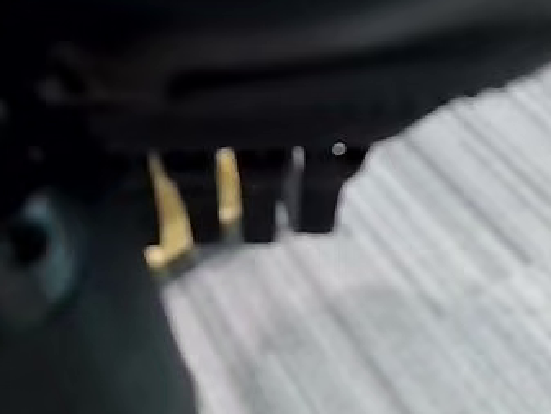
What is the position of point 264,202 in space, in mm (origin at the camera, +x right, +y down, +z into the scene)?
(-3, -1, 114)

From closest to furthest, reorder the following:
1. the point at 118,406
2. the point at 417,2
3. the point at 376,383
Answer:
the point at 417,2 → the point at 118,406 → the point at 376,383

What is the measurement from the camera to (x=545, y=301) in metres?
0.58

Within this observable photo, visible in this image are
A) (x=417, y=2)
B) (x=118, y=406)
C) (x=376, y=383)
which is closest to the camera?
(x=417, y=2)

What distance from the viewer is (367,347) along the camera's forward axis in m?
0.59

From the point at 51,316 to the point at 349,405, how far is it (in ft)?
1.81

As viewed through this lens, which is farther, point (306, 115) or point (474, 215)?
point (474, 215)

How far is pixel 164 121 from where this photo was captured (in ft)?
0.21

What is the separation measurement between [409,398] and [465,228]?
222 millimetres

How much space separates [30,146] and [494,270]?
24.29 inches

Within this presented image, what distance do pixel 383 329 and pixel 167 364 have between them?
0.54m

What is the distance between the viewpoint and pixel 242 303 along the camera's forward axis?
2.112 feet

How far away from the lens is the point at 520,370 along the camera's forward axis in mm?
552

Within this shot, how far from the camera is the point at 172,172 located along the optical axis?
0.314 feet

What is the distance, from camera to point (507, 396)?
542 mm

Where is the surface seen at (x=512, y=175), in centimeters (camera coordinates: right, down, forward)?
(30.2, -3.9, 65.1)

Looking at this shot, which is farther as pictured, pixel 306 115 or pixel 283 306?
pixel 283 306

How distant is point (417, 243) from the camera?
0.63 metres

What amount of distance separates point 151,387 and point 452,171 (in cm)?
64.0

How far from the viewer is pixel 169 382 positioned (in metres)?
0.09

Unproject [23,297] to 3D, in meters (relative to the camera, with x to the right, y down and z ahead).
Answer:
(-0.034, 0.012, 0.065)

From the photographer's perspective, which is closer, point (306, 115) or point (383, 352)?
point (306, 115)

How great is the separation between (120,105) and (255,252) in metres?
0.62
